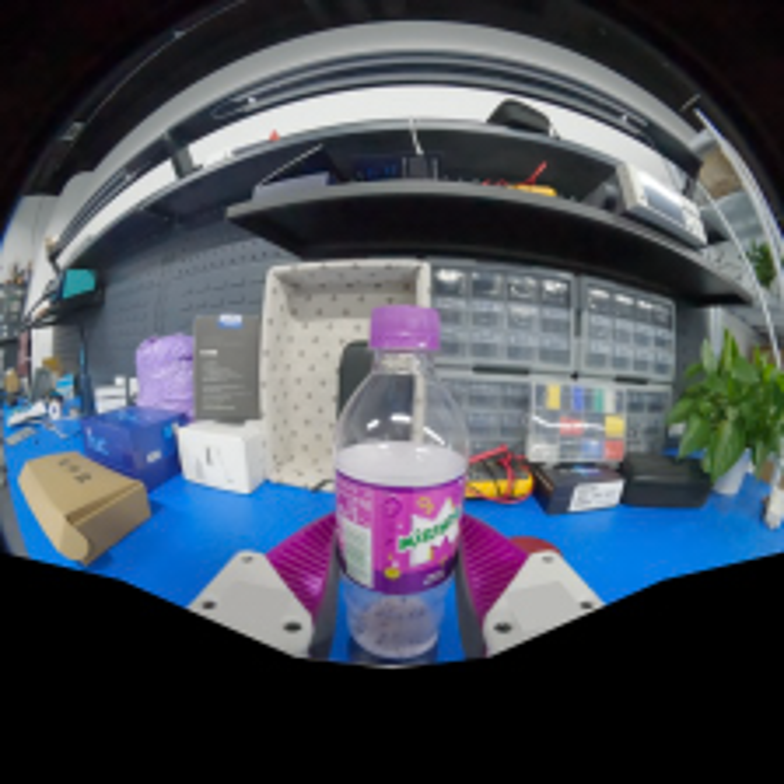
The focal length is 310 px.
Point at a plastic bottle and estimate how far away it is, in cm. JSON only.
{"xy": [400, 439], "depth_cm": 10.4}
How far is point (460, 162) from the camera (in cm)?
53.1
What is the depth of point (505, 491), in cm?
41.1
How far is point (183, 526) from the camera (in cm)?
29.3
